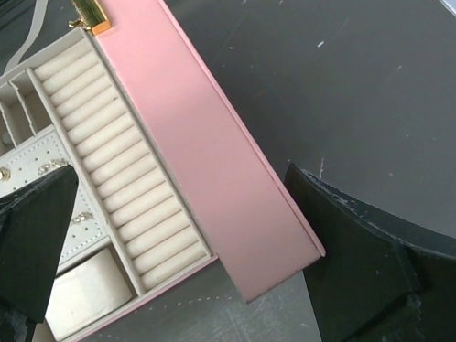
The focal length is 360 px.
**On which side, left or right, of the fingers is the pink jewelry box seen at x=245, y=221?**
right

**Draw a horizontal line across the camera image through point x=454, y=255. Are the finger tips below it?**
no

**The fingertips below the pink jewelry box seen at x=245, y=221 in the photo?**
no

